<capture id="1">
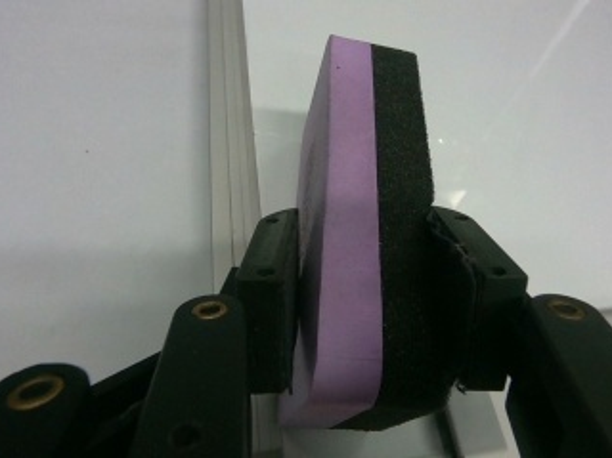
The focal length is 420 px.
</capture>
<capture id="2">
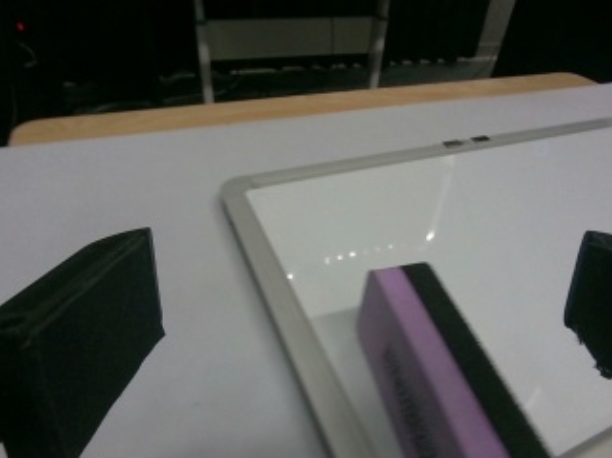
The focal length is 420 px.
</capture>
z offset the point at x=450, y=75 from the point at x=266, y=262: 82.2 in
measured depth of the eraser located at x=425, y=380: 5.8 in
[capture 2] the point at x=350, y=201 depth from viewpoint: 12.1 in
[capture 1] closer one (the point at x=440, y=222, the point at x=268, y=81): the point at x=440, y=222
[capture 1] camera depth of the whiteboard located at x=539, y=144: 7.6 in
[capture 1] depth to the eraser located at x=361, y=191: 3.5 in
